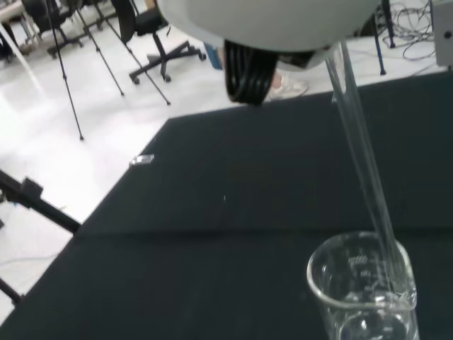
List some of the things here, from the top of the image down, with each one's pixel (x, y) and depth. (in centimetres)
black office chair: [150, 21]; 319.4 cm
clear plastic piece: [144, 159]; 75.8 cm
black tripod: [27, 193]; 62.0 cm
clear glass beaker: [347, 275]; 33.4 cm

